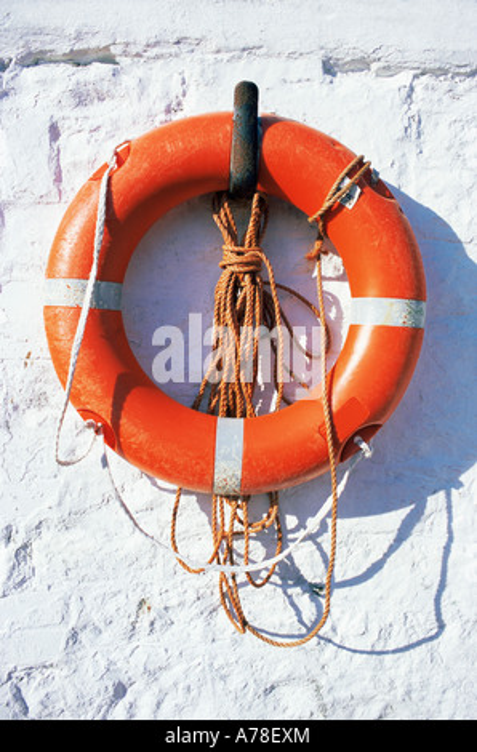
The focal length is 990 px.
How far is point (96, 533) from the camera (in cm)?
204.8
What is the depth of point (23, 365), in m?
2.051
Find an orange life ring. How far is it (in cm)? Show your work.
Location: (228, 437)
Edges: (55, 245), (410, 373)
Apparent size = √((410 - 55)² + (373 - 245)²) = 377 px
Physical size ≈ 73.4 cm
Distance from the camera = focal length · physical size / apparent size = 990 · 73.4 / 377 = 192.7 cm
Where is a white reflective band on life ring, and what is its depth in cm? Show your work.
Location: (229, 456)
Edges: (226, 495), (231, 418)
Apparent size = √((231 - 226)² + (495 - 418)²) = 77 px
Physical size ≈ 14.9 cm
Distance from the camera = focal length · physical size / apparent size = 990 · 14.9 / 77 = 191.6 cm
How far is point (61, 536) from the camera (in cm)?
204.6
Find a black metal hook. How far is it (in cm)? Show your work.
Location: (245, 141)
Edges: (242, 197), (247, 82)
Apparent size = √((247 - 242)² + (197 - 82)²) = 115 px
Physical size ≈ 22.2 cm
Distance from the camera = focal length · physical size / apparent size = 990 · 22.2 / 115 = 191.1 cm
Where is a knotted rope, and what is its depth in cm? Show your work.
Location: (239, 394)
Edges: (224, 197), (244, 629)
Apparent size = √((244 - 224)² + (629 - 197)²) = 432 px
Physical size ≈ 87.2 cm
Distance from the camera = focal length · physical size / apparent size = 990 · 87.2 / 432 = 199.8 cm
